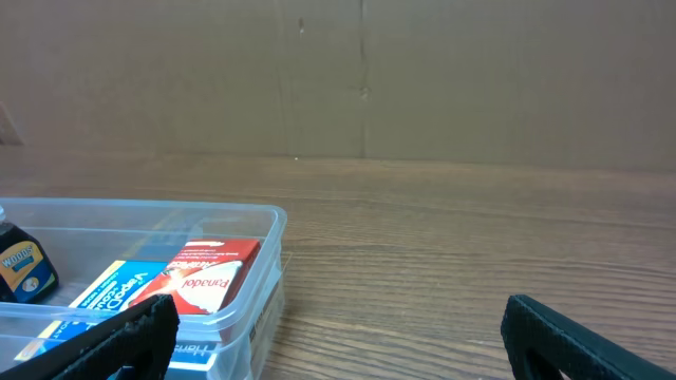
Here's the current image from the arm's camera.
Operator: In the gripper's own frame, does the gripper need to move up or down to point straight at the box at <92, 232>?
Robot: down
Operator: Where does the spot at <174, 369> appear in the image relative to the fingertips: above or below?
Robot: below
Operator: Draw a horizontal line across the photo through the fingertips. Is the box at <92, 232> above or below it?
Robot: above
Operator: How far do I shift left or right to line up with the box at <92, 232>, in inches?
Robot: left: 9.8
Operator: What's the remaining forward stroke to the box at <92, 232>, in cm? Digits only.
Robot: 22.4
